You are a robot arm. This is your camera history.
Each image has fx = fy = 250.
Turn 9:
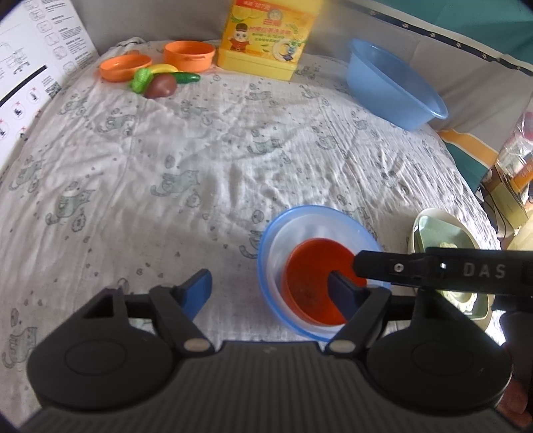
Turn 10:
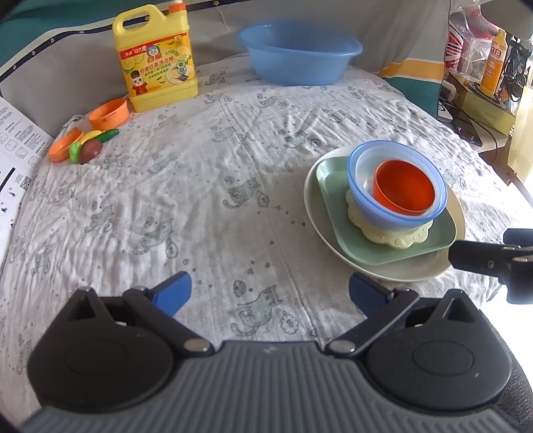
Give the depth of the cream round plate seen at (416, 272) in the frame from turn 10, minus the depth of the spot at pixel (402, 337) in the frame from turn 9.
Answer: 13.6 cm.
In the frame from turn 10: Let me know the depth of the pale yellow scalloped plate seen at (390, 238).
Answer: About 21.3 cm.
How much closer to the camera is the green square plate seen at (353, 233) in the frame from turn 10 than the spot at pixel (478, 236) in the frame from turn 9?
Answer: 11.0 cm.
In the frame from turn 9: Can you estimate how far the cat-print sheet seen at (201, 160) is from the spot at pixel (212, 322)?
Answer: About 16.1 cm.
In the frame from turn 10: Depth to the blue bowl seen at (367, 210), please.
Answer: About 19.9 cm.
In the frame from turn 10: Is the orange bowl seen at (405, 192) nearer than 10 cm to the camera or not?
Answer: Nope.
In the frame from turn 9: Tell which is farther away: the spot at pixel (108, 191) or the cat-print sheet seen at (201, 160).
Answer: The cat-print sheet seen at (201, 160).
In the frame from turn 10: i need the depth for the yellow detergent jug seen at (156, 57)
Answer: About 36.8 cm.
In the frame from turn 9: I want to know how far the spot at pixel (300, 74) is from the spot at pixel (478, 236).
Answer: About 48.7 cm.
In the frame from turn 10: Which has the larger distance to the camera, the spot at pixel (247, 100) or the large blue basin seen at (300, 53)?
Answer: The spot at pixel (247, 100).
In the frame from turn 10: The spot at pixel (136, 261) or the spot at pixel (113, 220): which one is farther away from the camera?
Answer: The spot at pixel (113, 220).
